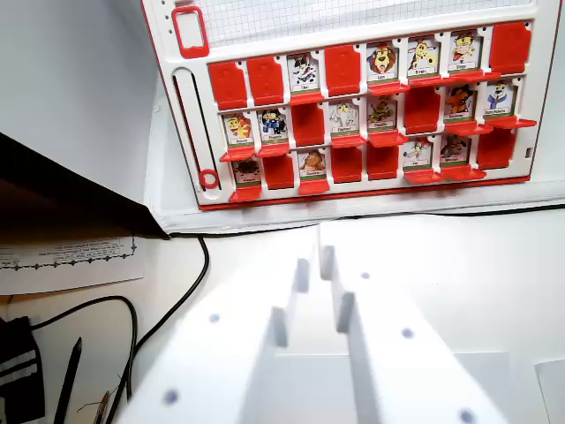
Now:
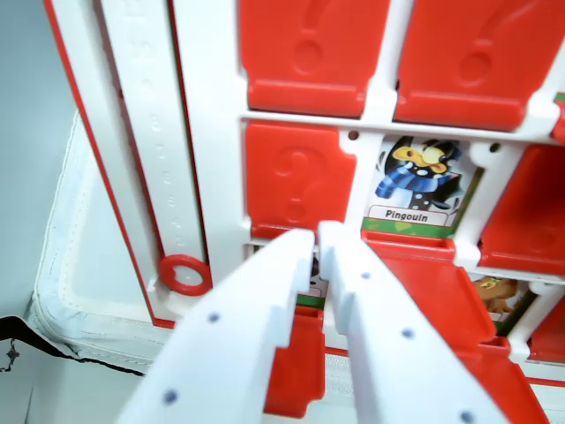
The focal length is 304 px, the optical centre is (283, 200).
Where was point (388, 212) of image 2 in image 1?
[269, 136]
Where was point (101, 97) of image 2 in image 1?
[180, 115]
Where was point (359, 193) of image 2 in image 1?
[256, 130]
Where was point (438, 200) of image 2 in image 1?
[281, 129]
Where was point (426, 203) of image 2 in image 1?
[278, 131]
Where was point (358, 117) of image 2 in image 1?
[247, 107]
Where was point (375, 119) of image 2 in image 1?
[250, 106]
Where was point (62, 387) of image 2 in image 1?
[160, 254]
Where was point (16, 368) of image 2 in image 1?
[135, 253]
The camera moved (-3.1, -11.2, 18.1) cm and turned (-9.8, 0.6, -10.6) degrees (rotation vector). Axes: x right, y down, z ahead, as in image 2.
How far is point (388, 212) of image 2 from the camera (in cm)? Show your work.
Same point in image 1: (269, 136)
Lens distortion: small
With the camera's turn undone = (269, 136) rotated by (9.8, -0.6, 10.6) degrees = (283, 77)
Shift in y = 77 − 212 = -135 px
Pixels from centre = 77 − 200 = -123 px
Depth = (focal length × move down − pixels from centre × move ahead) / shift = (304 × (-11.2) − (-123) × 18.1) / (-135) = (-3404.8 − (-2226.3)) / (-135) = -1178.5 / (-135) = 8.7 cm
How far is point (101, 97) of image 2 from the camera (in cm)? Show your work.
Same point in image 1: (180, 115)
Lens distortion: small
With the camera's turn undone = (180, 115) rotated by (9.8, -0.6, 10.6) degrees = (193, 36)
Shift in x = 193 − 101 = 92 px
Pixels from centre = 193 − 283 = -90 px
Depth = (focal length × move right − pixels from centre × move ahead) / shift = (304 × (-3.1) − (-90) × 18.1) / 92 = (-942.4 − (-1629)) / 92 = 686.6 / 92 = 7.5 cm
